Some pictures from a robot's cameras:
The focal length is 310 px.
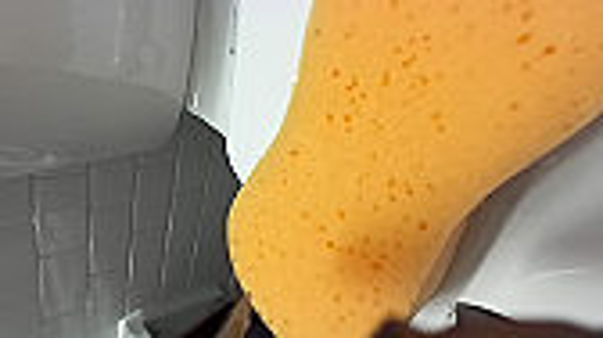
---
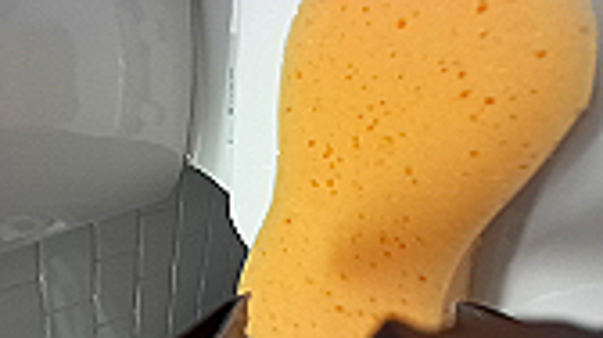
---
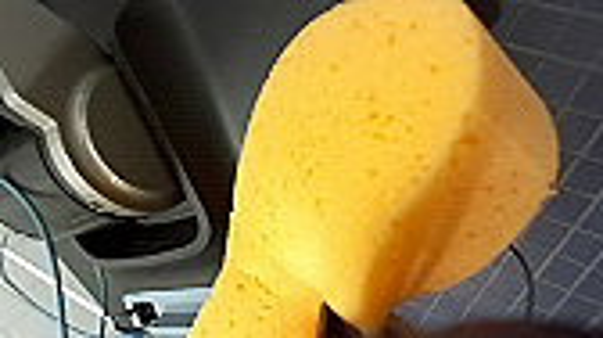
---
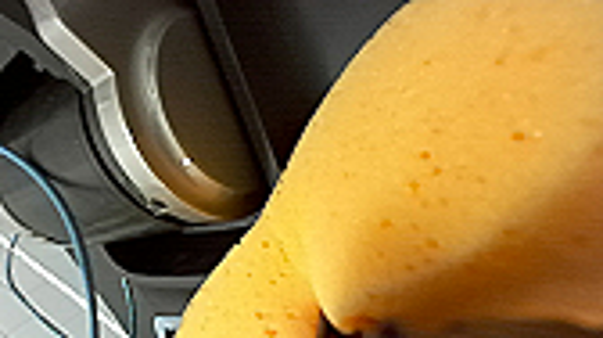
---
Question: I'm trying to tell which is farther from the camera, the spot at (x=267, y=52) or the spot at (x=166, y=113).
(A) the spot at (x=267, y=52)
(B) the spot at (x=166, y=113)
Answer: A

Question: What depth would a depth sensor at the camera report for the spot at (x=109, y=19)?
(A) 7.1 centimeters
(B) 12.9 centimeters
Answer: B

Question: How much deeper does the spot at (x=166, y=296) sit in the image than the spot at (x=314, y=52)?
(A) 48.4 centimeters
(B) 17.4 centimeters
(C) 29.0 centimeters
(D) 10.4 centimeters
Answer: D

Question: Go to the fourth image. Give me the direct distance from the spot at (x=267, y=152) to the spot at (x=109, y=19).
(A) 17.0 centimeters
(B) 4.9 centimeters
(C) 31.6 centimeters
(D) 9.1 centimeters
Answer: D

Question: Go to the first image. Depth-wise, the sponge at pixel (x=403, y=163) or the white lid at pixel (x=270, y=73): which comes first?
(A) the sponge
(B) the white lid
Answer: A

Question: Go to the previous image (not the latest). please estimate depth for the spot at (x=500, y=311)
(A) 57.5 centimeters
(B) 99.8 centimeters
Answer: A

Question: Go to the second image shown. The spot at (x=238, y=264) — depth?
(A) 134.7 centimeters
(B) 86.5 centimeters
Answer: B

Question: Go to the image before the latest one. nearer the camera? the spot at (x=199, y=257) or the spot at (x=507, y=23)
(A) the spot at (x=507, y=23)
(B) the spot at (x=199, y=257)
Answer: B

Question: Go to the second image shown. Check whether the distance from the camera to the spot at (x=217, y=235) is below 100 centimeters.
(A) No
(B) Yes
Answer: B

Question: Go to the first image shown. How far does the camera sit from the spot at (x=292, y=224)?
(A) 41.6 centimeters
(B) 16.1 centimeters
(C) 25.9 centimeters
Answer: B

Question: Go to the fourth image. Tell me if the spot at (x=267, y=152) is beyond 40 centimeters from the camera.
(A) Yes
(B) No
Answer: B

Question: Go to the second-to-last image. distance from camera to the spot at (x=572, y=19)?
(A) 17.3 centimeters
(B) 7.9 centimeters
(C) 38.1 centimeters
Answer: C

